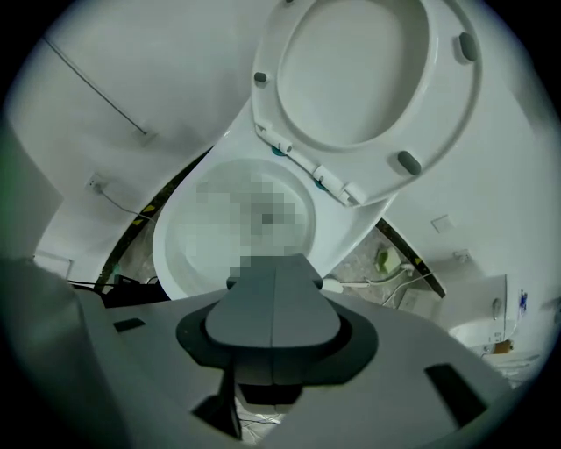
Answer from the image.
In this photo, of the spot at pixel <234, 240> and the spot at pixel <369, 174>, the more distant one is the spot at pixel <234, 240>.
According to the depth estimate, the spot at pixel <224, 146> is 30.8 cm from the camera.
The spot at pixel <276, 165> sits 31.6 cm from the camera.
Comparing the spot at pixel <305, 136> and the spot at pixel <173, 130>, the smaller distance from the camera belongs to the spot at pixel <305, 136>.
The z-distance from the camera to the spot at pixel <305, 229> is 32.9 cm.
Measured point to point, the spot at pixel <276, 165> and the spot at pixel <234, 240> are 25.9 cm apart.
